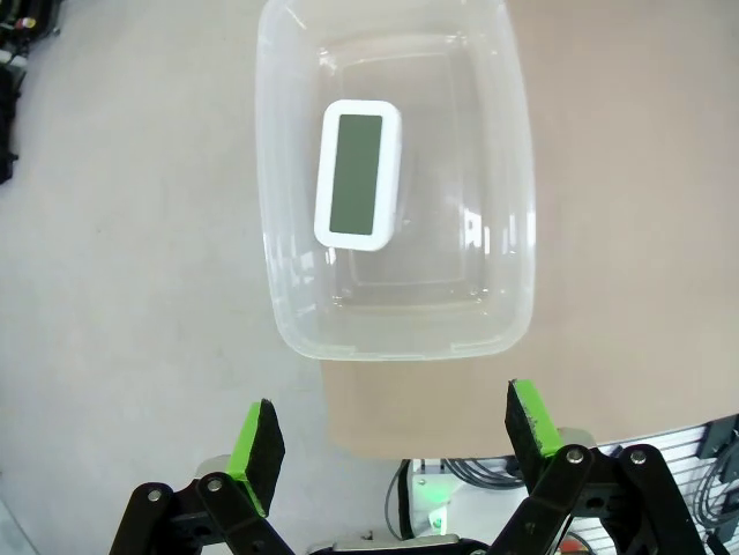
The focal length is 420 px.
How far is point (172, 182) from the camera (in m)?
1.39
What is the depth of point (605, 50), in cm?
34.6
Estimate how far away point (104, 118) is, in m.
1.42
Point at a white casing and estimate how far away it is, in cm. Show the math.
Pixel: (388, 172)
Edge pixels: (352, 248), (364, 101)
Span in the image = sqrt((364 - 352)^2 + (248 - 101)^2) = 147 px
True span ≈ 13.6 cm
Distance = focal length * true span / span in the image = 420 * 13.6 / 147 = 38.9 cm
